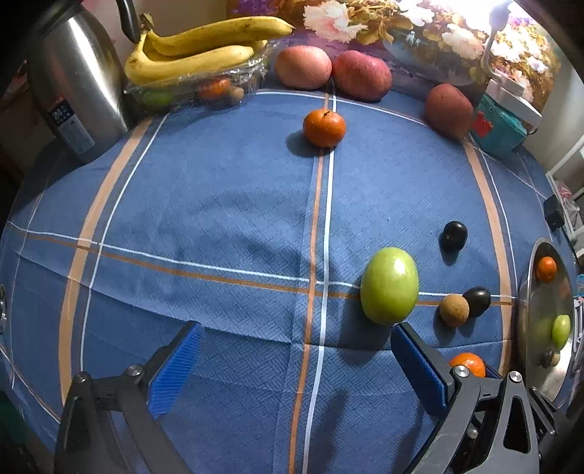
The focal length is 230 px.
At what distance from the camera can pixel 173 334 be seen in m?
0.13

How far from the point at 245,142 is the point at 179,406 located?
0.754 ft

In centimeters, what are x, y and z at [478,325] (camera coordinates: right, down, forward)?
(16.7, 6.3, 14.6)

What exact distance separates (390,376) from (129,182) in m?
0.29

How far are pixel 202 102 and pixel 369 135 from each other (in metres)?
0.20

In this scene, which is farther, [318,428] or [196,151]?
[196,151]

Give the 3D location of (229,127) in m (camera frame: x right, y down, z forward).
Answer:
(-0.069, -0.134, 0.197)

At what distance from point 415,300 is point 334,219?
3.34 inches

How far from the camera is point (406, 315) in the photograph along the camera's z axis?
4.86 inches

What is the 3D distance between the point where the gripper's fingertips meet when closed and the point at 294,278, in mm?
29

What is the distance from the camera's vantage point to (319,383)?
13.0 cm

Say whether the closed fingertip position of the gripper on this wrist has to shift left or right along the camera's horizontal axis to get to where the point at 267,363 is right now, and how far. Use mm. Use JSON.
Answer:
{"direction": "left", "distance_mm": 18}

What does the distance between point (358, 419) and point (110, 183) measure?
1.032ft

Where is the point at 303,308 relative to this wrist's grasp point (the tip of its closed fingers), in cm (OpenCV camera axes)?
(0.5, 0.0, 1.5)

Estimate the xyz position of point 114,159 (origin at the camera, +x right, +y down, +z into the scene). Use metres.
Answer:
(-0.217, -0.116, 0.182)

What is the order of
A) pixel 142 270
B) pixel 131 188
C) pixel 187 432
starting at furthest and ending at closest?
pixel 131 188, pixel 142 270, pixel 187 432

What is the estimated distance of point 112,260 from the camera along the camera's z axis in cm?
14.5

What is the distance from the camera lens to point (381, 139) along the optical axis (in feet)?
0.67

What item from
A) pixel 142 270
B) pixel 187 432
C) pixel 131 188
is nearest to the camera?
pixel 187 432

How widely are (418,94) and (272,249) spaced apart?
347mm

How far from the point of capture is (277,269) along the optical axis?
6.04 inches

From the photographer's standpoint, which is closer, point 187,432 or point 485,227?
point 187,432

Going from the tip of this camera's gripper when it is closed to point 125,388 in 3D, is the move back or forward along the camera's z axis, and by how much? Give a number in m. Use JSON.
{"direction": "back", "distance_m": 0.080}

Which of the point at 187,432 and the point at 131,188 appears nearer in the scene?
the point at 187,432

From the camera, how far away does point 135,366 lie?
6.3 centimetres

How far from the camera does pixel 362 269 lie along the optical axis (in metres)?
0.16

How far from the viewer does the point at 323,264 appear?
15.6 centimetres
